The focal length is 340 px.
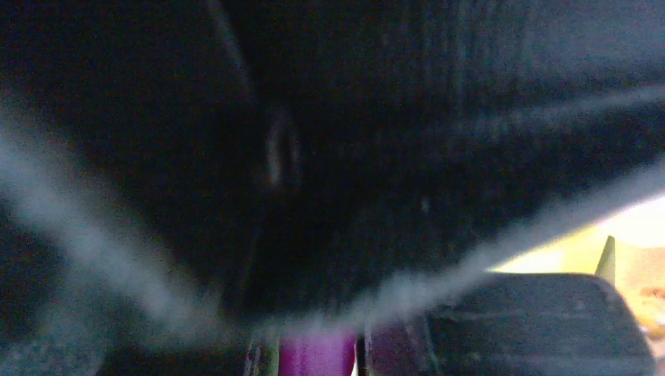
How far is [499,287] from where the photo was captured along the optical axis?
3.4 cm

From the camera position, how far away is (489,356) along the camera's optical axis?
3.0cm

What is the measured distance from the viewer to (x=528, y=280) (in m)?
0.035

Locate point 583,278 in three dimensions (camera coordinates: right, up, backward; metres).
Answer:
(0.026, -0.010, -0.036)

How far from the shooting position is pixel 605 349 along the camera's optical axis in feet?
0.099

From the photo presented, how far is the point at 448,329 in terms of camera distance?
3.2 centimetres

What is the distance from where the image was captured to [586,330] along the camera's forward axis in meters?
0.031

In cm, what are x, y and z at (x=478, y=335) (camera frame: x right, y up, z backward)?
(1.3, -1.4, -3.1)

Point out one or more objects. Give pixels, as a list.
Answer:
- scoop handle (314, 360)

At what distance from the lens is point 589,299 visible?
33 mm

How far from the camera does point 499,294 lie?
34mm
